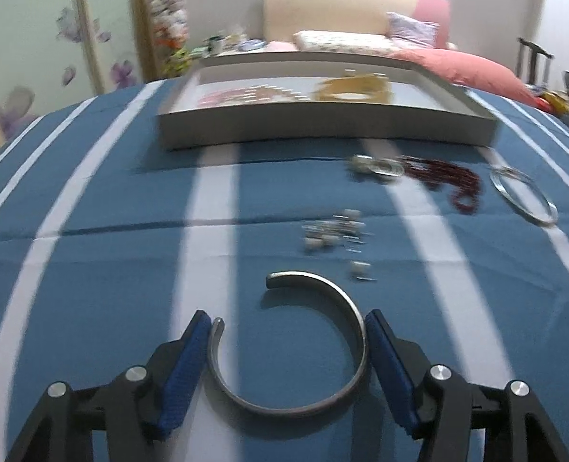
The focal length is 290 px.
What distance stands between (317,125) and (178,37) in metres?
2.00

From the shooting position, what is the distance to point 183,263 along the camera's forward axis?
0.484 ft

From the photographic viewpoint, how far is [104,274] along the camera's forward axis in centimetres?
14.1

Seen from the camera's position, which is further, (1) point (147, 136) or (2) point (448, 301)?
(1) point (147, 136)

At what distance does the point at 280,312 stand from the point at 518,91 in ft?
5.08

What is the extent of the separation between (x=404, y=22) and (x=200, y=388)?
95.08 inches

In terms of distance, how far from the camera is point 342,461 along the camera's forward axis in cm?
8.2

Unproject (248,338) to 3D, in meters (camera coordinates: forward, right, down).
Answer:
(0.120, -0.016, 0.046)

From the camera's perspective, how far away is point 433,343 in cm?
11.4

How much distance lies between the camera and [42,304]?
0.12 metres

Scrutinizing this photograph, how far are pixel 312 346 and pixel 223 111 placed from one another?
0.585 ft

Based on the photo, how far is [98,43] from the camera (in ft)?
3.46

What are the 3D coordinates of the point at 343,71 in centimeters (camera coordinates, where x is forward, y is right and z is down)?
(36.3, 8.2, -22.6)

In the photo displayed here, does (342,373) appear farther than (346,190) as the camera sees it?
No

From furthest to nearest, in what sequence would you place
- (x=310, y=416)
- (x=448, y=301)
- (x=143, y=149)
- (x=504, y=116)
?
(x=504, y=116) → (x=143, y=149) → (x=448, y=301) → (x=310, y=416)

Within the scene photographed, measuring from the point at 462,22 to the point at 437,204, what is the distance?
275.9 cm

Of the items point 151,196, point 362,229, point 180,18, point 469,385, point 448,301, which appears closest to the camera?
point 469,385

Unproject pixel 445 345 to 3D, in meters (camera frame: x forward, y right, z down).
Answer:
(0.113, 0.075, 0.052)

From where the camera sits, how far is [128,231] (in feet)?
0.54

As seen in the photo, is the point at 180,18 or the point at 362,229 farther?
the point at 180,18

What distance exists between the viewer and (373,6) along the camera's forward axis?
5.316ft

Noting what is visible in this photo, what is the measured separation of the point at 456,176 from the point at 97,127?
1.261 feet

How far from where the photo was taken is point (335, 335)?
4.72 inches
